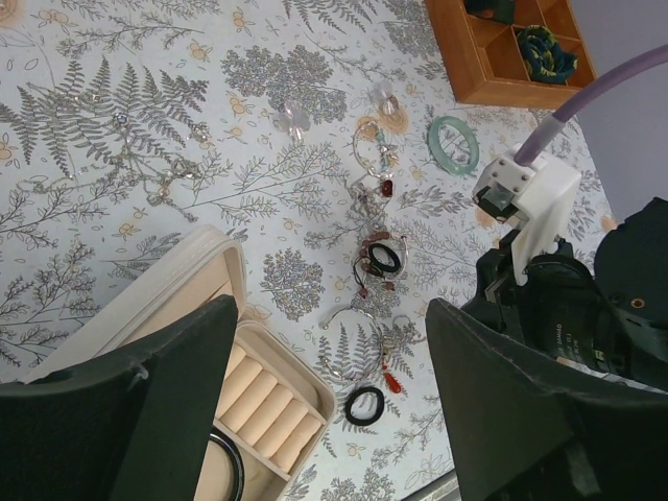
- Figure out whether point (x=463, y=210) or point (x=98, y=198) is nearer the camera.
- point (x=98, y=198)
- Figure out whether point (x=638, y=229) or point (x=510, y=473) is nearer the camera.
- point (x=510, y=473)
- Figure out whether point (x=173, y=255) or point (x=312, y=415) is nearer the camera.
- point (x=173, y=255)
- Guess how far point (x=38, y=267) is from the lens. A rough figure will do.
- 11 inches
